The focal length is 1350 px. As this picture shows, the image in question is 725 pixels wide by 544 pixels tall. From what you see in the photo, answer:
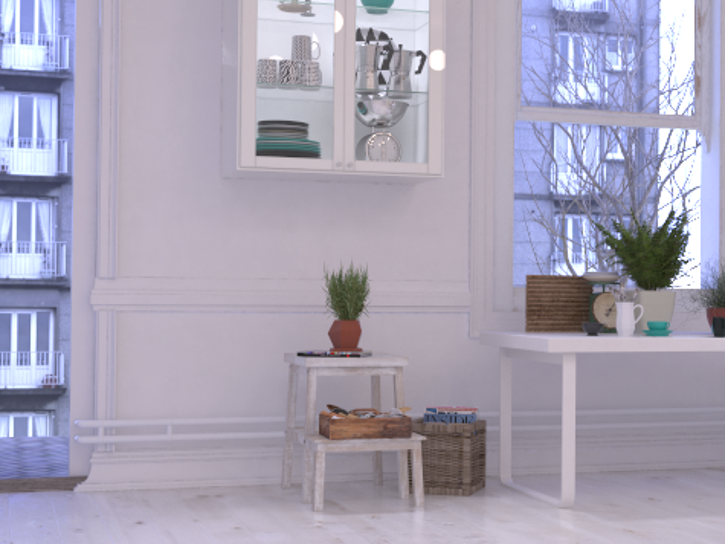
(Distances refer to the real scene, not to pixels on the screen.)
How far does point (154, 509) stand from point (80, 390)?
76cm

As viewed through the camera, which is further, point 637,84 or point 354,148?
point 637,84

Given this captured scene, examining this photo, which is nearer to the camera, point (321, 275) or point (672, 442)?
point (321, 275)

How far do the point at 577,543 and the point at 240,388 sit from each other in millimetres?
1819

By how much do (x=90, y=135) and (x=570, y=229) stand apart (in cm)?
480

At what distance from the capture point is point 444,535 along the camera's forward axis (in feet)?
14.3

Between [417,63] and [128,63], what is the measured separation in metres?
1.14

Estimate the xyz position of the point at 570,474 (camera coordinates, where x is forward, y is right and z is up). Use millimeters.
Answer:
(4861, 751, -732)

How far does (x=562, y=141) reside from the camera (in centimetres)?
951

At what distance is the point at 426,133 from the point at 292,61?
60cm

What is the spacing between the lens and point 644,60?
619cm

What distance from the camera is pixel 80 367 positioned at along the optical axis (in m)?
5.44

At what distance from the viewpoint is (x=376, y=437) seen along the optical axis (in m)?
4.87

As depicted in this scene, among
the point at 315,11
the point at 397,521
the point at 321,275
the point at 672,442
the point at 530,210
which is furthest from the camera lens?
the point at 530,210

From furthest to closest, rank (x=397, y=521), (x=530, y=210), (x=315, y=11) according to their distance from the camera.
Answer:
(x=530, y=210) > (x=315, y=11) > (x=397, y=521)

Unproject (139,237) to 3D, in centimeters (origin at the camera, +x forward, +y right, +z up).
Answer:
(545, -88, 14)

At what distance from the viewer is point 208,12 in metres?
5.53

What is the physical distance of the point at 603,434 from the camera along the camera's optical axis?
5955 millimetres

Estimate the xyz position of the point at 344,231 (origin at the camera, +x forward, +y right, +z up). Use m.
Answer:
(5.67, -0.07, 0.17)

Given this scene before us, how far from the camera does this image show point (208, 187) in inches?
217

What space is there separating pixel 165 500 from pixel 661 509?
6.00ft

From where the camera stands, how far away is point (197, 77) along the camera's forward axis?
18.1 ft
